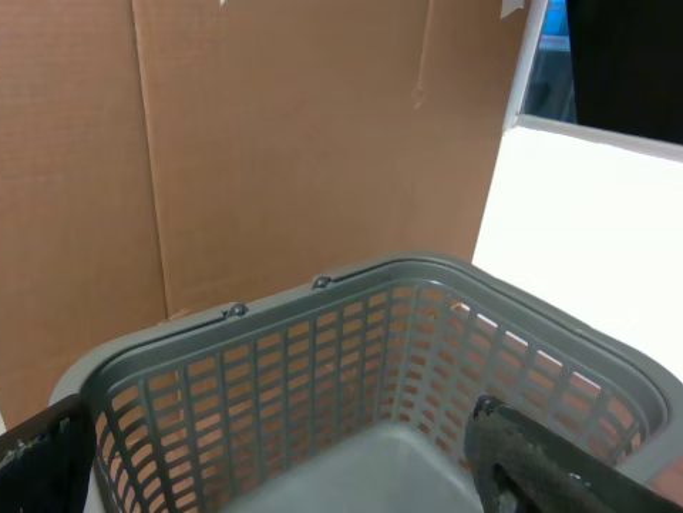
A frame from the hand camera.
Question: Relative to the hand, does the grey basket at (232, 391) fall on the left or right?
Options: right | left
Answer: left

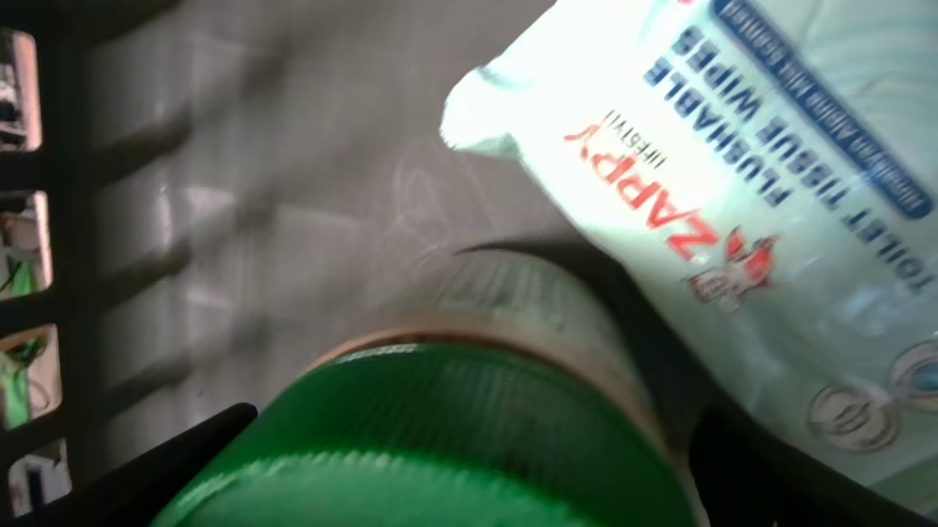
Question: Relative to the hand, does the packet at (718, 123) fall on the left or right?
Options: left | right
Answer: right

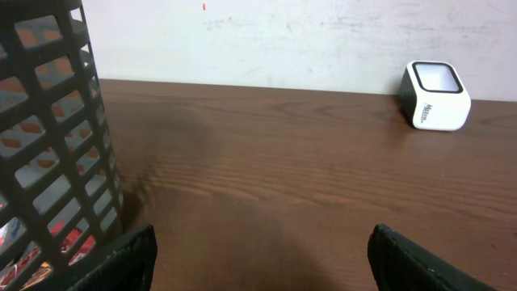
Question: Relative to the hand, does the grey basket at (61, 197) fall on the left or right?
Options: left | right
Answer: left

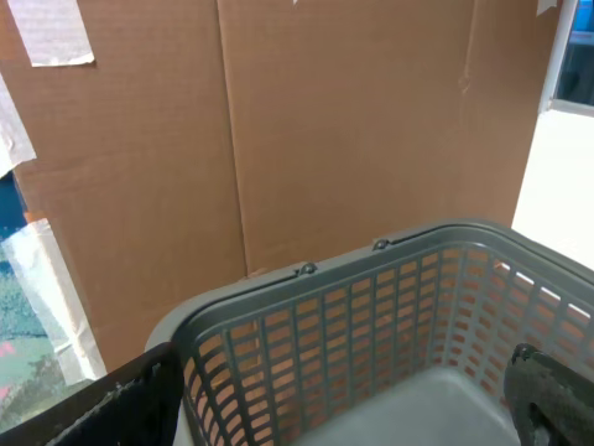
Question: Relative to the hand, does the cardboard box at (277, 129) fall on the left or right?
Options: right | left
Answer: left

